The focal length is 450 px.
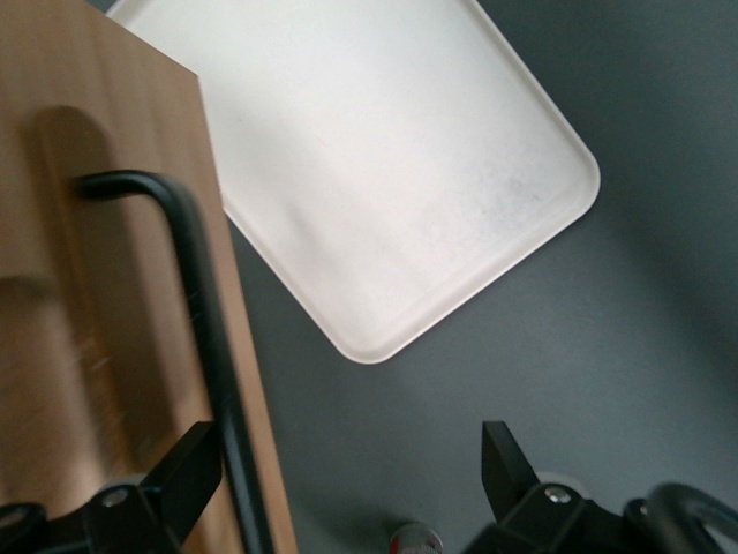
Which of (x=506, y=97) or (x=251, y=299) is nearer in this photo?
(x=506, y=97)

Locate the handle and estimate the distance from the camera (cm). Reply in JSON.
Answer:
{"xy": [203, 335], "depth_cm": 13.5}

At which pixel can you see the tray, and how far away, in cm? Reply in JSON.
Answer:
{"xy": [381, 162], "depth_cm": 38.8}

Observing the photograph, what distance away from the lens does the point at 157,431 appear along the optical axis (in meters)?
0.154

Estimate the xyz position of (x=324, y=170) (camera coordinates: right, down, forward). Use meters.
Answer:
(-0.044, -0.095, 0.394)

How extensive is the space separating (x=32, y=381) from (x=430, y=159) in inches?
12.94

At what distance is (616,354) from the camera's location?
39.6cm

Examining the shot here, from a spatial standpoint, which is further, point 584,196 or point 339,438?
point 339,438

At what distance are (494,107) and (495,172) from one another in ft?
0.175

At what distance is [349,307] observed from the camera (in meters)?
0.413

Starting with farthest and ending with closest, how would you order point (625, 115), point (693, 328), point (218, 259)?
1. point (693, 328)
2. point (625, 115)
3. point (218, 259)

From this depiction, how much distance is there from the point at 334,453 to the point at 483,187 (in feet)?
0.954

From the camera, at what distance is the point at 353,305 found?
16.23 inches

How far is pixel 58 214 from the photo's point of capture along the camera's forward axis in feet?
0.416

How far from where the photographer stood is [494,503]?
12.3 cm

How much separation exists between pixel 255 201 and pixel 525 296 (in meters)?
0.258

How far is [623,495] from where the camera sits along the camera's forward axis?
41.8 centimetres

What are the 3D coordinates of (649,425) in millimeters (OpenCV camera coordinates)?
(253, 136, 404)

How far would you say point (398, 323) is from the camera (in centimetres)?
41.1
